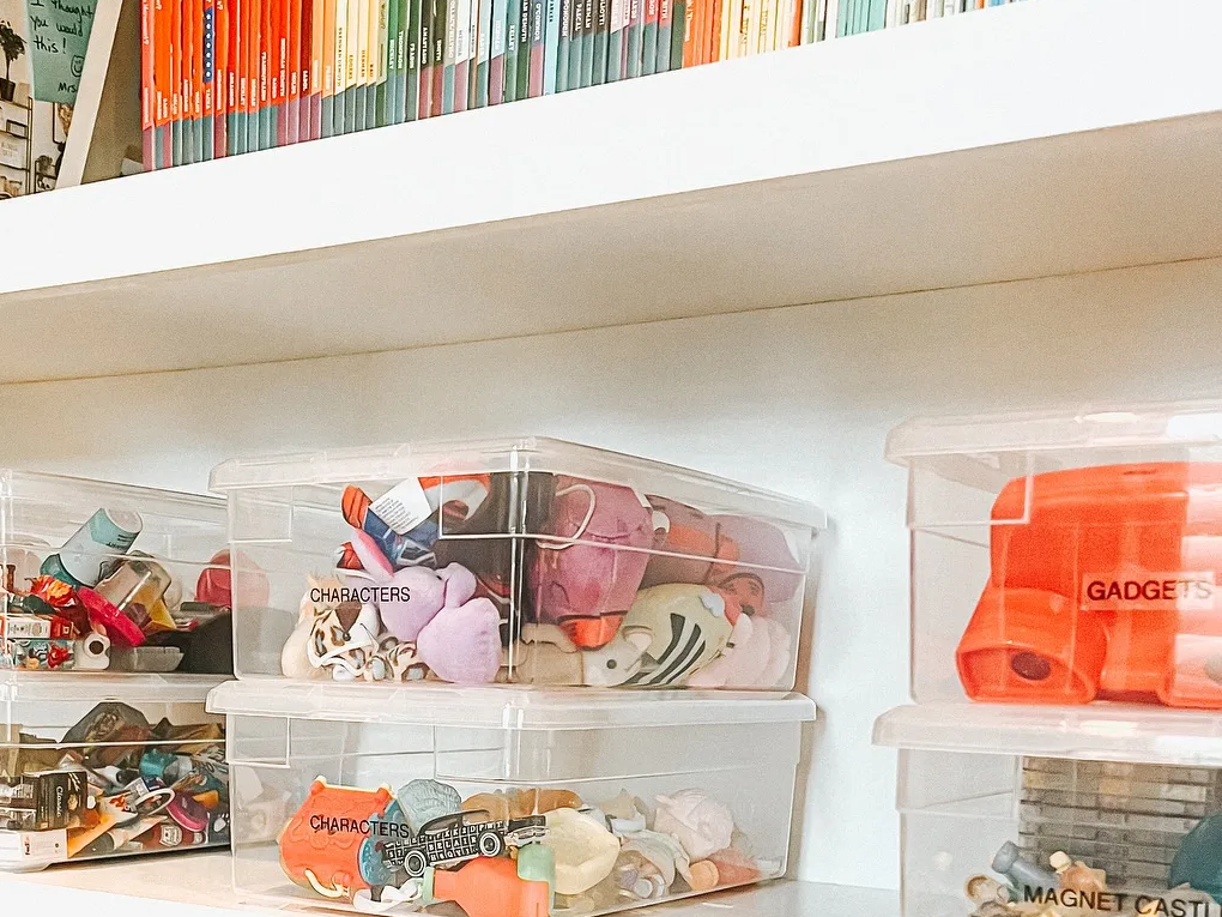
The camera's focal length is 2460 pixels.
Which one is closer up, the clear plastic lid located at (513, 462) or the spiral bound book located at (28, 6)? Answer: clear plastic lid
